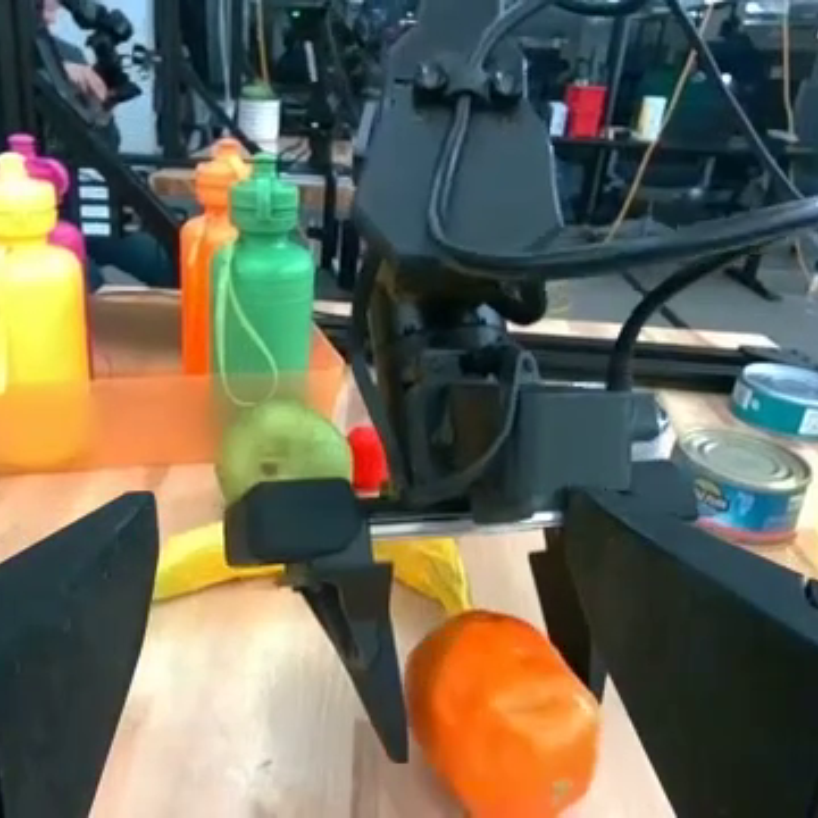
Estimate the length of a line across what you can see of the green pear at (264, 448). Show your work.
Real size ≈ 7.1 cm
Edge pixels: (220, 458), (340, 432)
Size in pixels = √((340 - 220)² + (458 - 432)²) = 123 px
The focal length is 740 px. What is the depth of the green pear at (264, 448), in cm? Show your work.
Depth = focal length × real size / size in pixels = 740 × 7.1 / 123 = 42.7 cm
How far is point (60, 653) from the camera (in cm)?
7.4
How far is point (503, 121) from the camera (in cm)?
23.2
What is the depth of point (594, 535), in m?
0.099
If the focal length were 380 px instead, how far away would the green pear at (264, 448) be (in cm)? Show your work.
Depth = focal length × real size / size in pixels = 380 × 7.1 / 123 = 21.9 cm
